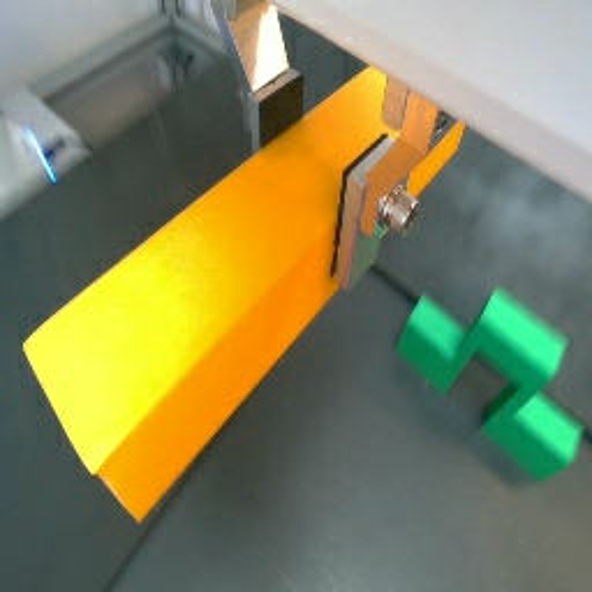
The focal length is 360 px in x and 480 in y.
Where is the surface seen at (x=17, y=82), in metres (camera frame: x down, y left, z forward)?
(-0.265, 0.443, 0.585)

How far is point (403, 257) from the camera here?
0.423 m

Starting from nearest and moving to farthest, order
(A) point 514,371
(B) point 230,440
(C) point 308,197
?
1. (C) point 308,197
2. (A) point 514,371
3. (B) point 230,440

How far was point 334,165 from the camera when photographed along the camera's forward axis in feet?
0.467

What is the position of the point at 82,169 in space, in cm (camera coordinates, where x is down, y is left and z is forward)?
(-7.0, 15.0, 26.1)

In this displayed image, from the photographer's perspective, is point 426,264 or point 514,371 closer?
point 514,371

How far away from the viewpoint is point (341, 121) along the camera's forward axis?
6.12 inches

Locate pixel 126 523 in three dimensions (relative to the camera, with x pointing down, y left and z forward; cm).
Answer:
(13.4, 12.9, 28.5)

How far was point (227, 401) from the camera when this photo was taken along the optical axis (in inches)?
4.97

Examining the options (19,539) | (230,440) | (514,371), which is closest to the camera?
(19,539)

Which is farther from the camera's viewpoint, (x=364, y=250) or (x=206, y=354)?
(x=364, y=250)

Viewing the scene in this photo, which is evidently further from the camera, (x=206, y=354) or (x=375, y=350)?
(x=375, y=350)

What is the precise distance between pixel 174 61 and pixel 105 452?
0.798 metres

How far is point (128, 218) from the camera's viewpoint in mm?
282

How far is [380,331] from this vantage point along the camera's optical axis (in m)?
0.403

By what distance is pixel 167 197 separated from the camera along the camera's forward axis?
0.992ft

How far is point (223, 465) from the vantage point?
1.081 feet

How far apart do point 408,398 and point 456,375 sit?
0.050m

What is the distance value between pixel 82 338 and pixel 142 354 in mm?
18

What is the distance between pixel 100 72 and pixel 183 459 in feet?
2.273

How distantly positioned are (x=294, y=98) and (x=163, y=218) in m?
0.187

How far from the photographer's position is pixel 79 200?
0.261 meters

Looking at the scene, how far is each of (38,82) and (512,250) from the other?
0.733 m
